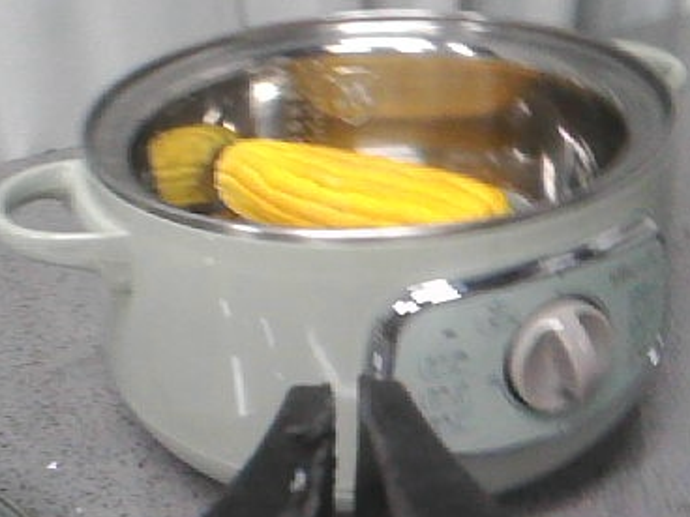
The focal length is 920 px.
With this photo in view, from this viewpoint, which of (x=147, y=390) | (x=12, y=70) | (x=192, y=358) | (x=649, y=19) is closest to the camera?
(x=192, y=358)

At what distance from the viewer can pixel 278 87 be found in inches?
18.24

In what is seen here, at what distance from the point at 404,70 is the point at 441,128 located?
1.39 inches

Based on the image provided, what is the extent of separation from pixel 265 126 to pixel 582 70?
15.6 cm

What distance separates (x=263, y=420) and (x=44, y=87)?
43.0cm

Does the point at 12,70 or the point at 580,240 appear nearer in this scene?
the point at 580,240

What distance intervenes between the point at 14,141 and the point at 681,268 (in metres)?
0.47

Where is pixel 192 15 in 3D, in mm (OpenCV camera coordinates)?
(-112, -177, 670)

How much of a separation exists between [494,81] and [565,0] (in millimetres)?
415

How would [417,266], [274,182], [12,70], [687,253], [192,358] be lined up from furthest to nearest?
[12,70]
[687,253]
[274,182]
[192,358]
[417,266]

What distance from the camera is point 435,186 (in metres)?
0.41

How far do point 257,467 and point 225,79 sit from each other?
14.99 inches

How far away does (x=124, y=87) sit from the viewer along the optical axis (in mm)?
419

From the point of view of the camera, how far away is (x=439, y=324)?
11.40 inches

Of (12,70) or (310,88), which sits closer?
(310,88)

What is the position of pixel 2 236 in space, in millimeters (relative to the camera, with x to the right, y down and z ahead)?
(-121, -8, 329)

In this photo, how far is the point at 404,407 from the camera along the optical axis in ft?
0.34

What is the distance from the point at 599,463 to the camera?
1.291 feet

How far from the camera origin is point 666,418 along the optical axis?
0.42m

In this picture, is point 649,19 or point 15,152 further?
point 649,19

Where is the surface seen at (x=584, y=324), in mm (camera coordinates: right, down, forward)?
(78, 22, 301)

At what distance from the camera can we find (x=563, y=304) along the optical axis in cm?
29.6

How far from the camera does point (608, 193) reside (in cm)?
30.6
